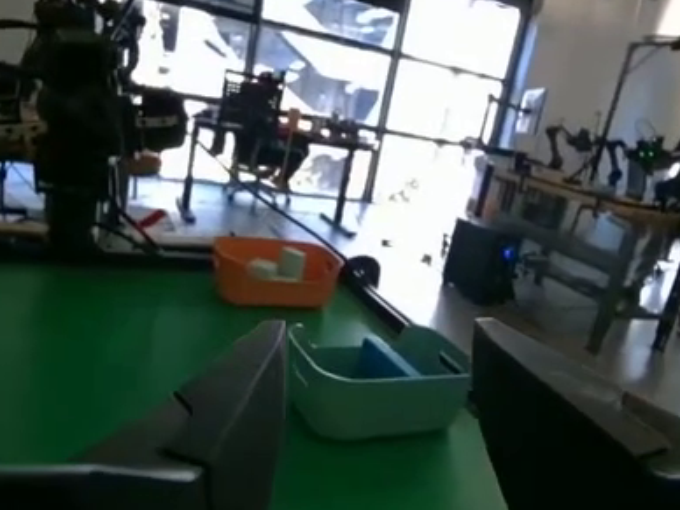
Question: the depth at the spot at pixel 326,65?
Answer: The spot at pixel 326,65 sits about 4.779 m away.

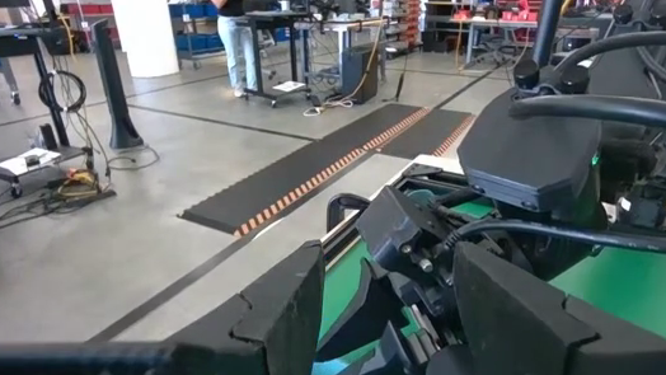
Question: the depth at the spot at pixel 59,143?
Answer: The spot at pixel 59,143 sits about 3.061 m away.

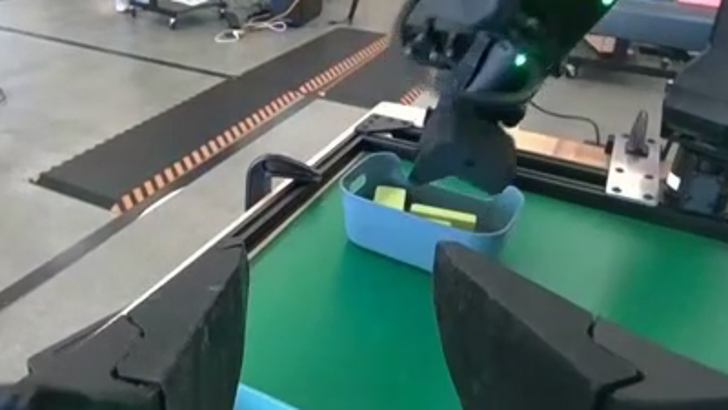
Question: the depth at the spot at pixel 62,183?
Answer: The spot at pixel 62,183 sits about 2.189 m away.

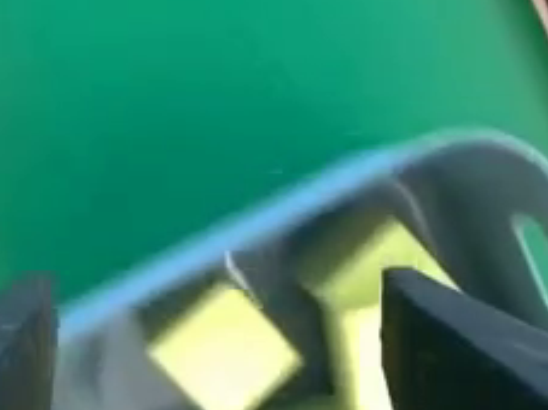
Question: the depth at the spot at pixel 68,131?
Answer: The spot at pixel 68,131 sits about 0.227 m away.

